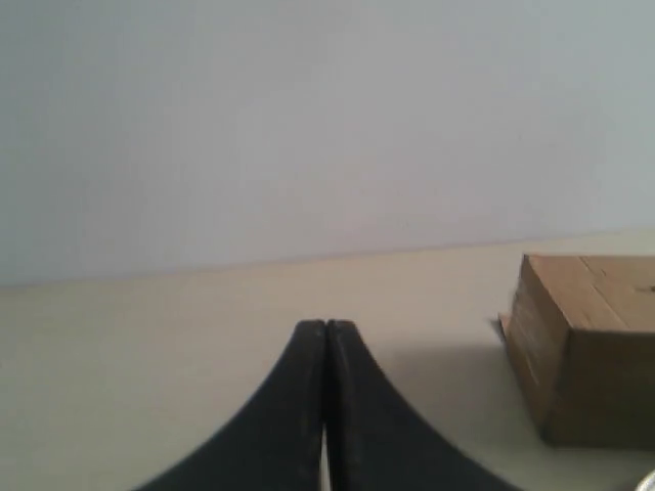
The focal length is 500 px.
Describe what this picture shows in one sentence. A dark gripper reaches over a plain beige surface with a brown cardboard box on the right and a pale wall behind.
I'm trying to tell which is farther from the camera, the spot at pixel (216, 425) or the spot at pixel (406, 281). the spot at pixel (406, 281)
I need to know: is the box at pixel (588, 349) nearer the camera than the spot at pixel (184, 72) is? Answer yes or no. yes
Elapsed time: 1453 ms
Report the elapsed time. 1453 ms
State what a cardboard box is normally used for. It is normally used for storing or shipping things.
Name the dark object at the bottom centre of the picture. The robot's gripper
